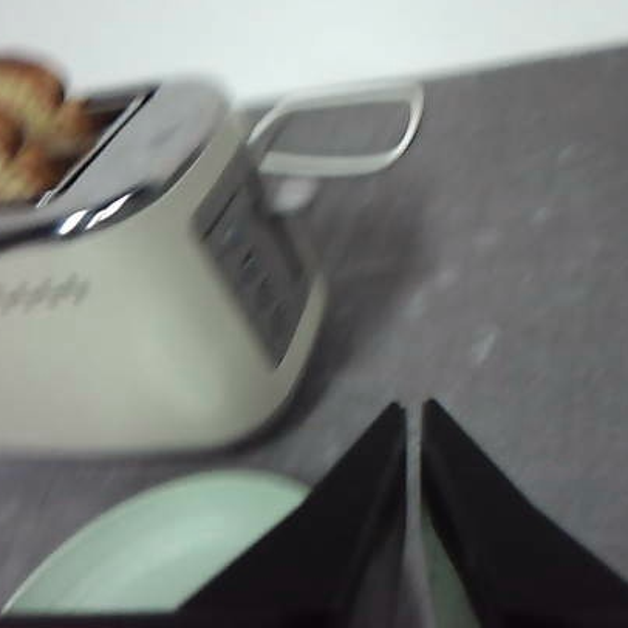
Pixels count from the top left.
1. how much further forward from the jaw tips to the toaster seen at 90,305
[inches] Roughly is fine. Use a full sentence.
Projected onto the approach axis, the distance from the fingertips to the toaster seen at 90,305 comes to 7 in.
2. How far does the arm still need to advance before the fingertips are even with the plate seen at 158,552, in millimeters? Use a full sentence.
To be level with the plate seen at 158,552, the gripper must still advance 178 mm.
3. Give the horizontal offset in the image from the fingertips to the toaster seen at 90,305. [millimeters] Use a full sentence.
To line the gripper up with the toaster seen at 90,305, it needs to move 148 mm to the left.
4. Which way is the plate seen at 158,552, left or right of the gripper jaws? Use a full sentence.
Horizontally, the plate seen at 158,552 is offset from the gripper to the left.
